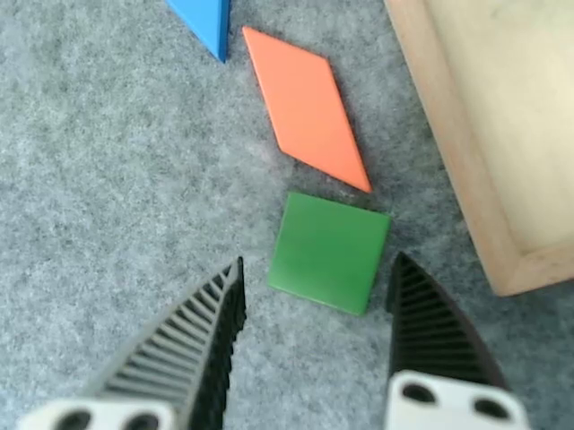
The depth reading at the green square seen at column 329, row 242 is 0.138 m.
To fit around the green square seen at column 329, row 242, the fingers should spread 0.035 m.
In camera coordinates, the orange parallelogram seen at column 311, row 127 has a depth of 0.140 m.
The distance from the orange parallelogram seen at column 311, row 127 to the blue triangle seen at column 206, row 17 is 0.059 m.
